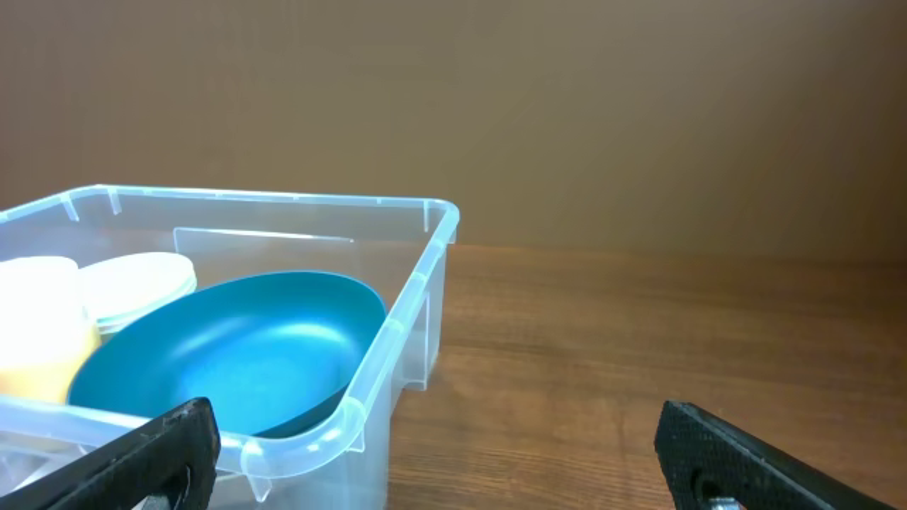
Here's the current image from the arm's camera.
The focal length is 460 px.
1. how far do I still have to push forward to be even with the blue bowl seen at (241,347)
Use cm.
Approximately 23.9 centimetres
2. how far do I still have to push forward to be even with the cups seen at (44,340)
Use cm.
Approximately 16.6 centimetres
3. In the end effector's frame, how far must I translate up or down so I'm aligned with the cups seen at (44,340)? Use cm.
Down by 9.9 centimetres
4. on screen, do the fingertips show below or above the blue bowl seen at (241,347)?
Below
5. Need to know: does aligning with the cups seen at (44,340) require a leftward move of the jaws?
Yes
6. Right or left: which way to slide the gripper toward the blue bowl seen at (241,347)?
Left
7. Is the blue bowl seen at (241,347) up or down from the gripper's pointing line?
Down
